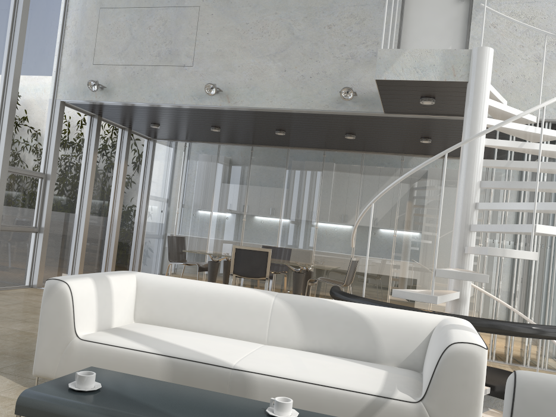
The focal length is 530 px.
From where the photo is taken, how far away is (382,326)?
11.1ft

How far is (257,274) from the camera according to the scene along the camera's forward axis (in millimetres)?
7184

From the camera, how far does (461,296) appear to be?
4.67 metres

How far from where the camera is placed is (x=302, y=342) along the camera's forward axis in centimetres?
348

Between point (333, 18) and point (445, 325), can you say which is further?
point (333, 18)

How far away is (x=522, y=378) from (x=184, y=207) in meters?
8.33

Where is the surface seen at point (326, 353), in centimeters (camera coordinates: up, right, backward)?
(-95, 31, -345)

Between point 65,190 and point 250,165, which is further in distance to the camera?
point 250,165

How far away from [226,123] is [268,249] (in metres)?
2.08

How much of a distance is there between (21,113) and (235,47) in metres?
2.97

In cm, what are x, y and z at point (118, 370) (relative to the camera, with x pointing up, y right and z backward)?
(-95, -94, -306)

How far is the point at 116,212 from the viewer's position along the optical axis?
9.18 m

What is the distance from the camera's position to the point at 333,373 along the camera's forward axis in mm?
2924

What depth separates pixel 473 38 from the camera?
6.09 m

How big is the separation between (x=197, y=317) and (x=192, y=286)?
0.24 m

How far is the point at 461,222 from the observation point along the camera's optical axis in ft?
15.5

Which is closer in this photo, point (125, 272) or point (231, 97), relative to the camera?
point (125, 272)

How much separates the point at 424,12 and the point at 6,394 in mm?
5781

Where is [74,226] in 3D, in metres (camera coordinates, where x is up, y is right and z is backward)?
(-0.29, -3.20, -8.23)

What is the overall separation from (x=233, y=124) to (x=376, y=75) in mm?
3261

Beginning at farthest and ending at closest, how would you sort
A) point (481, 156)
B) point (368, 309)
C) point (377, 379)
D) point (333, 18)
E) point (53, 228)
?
point (53, 228)
point (333, 18)
point (481, 156)
point (368, 309)
point (377, 379)

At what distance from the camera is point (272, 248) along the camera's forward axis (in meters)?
8.79

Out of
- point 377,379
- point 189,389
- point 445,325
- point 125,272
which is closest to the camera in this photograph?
point 189,389
